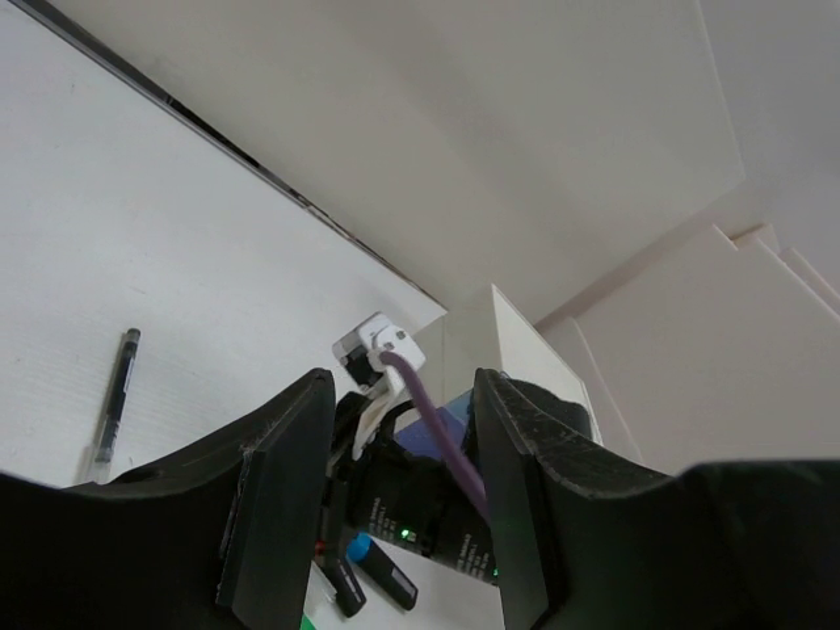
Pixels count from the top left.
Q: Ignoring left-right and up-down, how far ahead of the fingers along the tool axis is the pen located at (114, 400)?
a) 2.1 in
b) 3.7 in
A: b
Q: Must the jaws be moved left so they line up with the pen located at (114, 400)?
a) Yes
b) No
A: a
